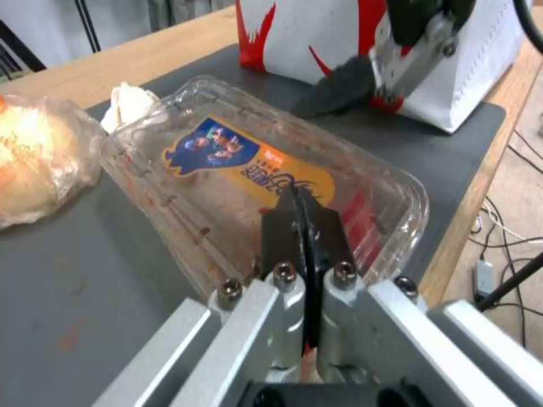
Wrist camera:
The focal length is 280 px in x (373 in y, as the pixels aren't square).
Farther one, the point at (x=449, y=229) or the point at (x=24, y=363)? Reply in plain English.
It's the point at (x=449, y=229).
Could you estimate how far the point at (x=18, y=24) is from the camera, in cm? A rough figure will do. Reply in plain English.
It's 197 centimetres away.
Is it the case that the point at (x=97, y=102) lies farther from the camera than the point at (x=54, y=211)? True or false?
true
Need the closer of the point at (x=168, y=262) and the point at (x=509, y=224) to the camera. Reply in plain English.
The point at (x=168, y=262) is in front.
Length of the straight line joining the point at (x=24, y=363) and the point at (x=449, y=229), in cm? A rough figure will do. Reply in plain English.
Around 24 centimetres, point to point.
